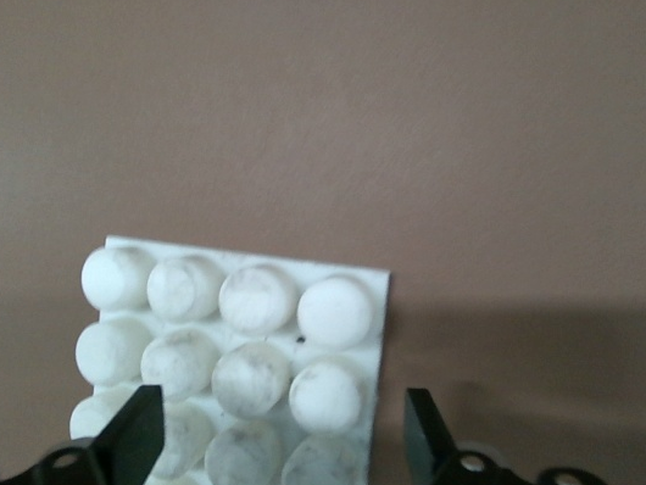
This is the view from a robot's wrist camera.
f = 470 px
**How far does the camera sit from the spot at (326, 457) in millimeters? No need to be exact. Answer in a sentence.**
The estimated depth of the spot at (326, 457) from the camera is 169 mm.

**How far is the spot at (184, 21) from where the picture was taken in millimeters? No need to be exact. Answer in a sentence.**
The spot at (184, 21) lies at roughly 207 mm from the camera.

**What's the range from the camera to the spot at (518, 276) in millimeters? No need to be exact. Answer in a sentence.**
From the lens, the spot at (518, 276) is about 172 mm away.

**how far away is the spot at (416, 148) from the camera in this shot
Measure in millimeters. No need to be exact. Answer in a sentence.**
The image puts the spot at (416, 148) at a depth of 181 mm.

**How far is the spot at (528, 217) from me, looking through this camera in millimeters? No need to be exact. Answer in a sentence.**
The camera is separated from the spot at (528, 217) by 171 mm.

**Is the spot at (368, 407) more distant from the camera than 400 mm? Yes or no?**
No.

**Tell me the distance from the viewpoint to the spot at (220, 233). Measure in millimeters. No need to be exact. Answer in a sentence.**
Along the camera's viewing axis, the spot at (220, 233) is 203 mm out.

